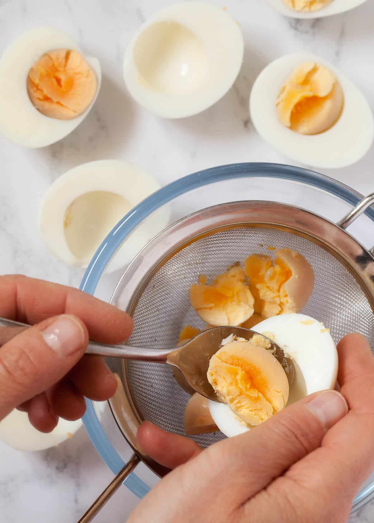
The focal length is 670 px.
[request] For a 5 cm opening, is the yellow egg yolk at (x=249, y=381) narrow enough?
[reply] Yes.
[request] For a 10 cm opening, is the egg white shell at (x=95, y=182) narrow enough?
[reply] Yes.
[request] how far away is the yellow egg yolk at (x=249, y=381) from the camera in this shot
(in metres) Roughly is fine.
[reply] 0.25
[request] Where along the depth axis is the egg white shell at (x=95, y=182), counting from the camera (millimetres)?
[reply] 296
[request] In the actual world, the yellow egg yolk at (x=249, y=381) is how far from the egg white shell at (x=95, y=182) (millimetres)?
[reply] 113
